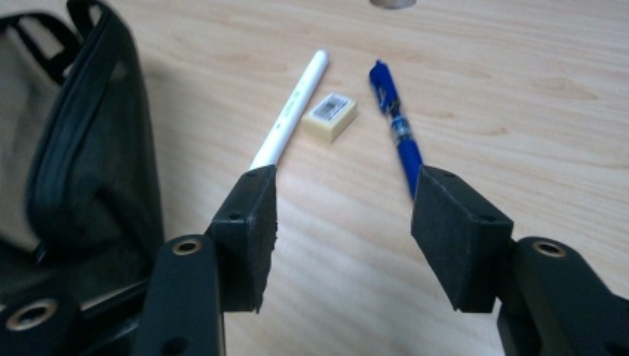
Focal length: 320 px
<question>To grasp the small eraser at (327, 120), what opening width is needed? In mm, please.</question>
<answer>About 22 mm.</answer>
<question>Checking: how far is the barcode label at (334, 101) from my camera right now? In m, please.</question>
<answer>About 0.210 m.</answer>
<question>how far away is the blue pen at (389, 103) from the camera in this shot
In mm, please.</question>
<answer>About 213 mm.</answer>
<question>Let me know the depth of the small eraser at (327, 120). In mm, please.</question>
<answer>About 198 mm.</answer>
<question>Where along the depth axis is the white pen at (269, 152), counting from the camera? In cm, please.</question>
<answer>About 18.7 cm.</answer>
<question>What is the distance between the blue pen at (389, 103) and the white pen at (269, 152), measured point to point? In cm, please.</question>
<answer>About 8.7 cm.</answer>
